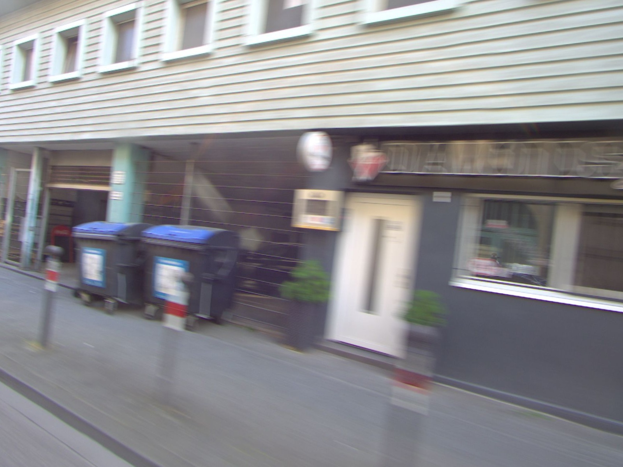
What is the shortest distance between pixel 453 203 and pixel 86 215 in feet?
48.7

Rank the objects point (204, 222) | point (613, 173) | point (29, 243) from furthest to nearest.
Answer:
point (204, 222) > point (29, 243) > point (613, 173)

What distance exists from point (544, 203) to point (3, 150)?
40.3 feet

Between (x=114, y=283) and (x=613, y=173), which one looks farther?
(x=114, y=283)

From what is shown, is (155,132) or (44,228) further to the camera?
(44,228)

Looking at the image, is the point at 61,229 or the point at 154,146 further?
the point at 61,229

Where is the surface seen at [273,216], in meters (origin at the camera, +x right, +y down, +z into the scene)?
(-1.90, -0.81, 18.92)

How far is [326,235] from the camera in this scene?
5253mm

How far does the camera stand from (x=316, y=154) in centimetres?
507

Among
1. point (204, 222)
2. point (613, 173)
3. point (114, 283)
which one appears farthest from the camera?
point (204, 222)

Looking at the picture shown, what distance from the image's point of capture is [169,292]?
17.9 ft

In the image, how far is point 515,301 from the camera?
4.33 metres

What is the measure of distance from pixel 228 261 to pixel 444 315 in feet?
9.99

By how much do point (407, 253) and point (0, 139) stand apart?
1064 cm

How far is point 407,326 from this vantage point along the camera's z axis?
4439mm

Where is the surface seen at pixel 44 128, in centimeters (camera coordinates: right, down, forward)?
(-614, -233, 865)

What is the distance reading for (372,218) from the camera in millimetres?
5427

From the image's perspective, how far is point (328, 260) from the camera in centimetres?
534

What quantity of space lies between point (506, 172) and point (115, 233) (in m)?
5.70

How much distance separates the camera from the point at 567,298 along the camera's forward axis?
425cm

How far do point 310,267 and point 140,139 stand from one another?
4111mm

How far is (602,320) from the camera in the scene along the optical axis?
3.98 meters

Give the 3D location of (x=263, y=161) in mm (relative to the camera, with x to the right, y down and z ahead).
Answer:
(-920, -1324, 7372)
